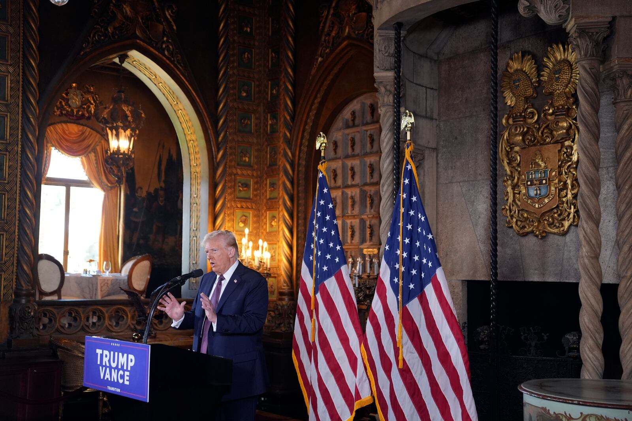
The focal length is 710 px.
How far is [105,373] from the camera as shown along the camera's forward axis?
146 inches

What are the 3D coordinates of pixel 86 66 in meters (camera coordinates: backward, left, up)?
(-8.34, 2.69, 1.69)

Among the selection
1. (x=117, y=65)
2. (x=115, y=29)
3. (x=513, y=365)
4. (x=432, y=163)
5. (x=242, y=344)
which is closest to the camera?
(x=242, y=344)

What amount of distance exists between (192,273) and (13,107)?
15.6 ft

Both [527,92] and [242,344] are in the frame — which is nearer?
[242,344]

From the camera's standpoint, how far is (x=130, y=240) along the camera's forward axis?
42.1 feet

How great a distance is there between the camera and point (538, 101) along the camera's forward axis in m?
6.34

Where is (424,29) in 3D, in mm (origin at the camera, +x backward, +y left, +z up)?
(-6809, -1041, 1739)

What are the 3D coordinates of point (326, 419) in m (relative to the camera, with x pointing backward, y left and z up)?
(-5.61, -0.08, -1.65)

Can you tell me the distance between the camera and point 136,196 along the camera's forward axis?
42.6 ft

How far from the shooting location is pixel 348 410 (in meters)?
5.54

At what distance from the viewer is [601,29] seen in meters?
5.09

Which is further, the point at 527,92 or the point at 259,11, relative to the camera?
the point at 259,11

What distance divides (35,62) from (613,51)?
19.3 feet

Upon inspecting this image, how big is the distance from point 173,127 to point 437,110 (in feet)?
24.0

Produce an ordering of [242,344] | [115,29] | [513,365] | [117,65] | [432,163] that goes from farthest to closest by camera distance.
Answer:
[117,65]
[115,29]
[432,163]
[513,365]
[242,344]

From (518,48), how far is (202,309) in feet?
12.9

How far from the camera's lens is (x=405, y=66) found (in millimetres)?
6730

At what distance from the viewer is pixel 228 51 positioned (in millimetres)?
9336

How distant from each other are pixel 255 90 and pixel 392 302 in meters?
5.07

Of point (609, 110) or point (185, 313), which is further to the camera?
point (609, 110)

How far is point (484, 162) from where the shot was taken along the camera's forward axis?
6.68 meters

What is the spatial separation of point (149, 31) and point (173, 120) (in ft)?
4.03
